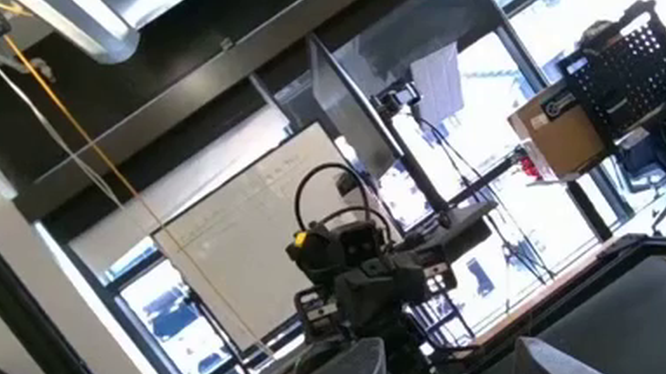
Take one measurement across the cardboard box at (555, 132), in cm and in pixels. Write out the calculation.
Physical size ≈ 37.7 cm
Edge pixels: (534, 97), (581, 173)
Size in the image = √((581 − 534)² + (173 − 97)²) = 89 px
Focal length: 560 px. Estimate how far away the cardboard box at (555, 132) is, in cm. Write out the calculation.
Depth = focal length × physical size / size in the image = 560 × 37.7 / 89 = 237.2 cm
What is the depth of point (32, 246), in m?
3.316
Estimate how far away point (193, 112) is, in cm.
358.6
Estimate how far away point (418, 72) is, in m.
3.375
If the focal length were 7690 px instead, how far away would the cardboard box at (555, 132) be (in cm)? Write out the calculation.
Depth = focal length × physical size / size in the image = 7690 × 37.7 / 89 = 3257.4 cm
